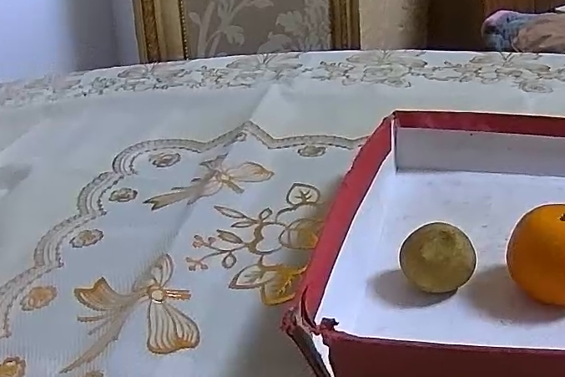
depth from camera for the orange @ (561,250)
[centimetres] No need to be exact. Looks like 23 centimetres.
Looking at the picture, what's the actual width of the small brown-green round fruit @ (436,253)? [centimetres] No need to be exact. Somewhere near 3 centimetres.
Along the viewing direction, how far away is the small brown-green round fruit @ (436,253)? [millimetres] 239 millimetres.
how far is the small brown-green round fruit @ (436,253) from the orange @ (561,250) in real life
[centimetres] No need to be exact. approx 5 centimetres
